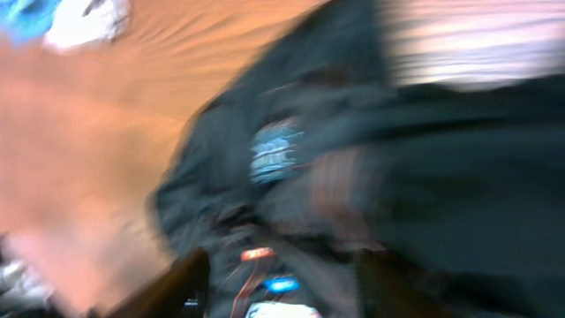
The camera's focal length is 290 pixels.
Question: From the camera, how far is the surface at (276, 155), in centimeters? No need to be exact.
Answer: Around 27cm.

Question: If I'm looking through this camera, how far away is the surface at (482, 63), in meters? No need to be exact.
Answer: Around 0.19m.

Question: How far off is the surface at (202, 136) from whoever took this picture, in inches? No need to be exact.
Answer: Around 12in.

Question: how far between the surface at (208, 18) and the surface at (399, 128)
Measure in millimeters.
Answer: Around 229mm.

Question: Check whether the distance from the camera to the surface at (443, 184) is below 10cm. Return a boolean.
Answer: False

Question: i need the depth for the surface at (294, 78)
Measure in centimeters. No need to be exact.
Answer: Around 25cm.

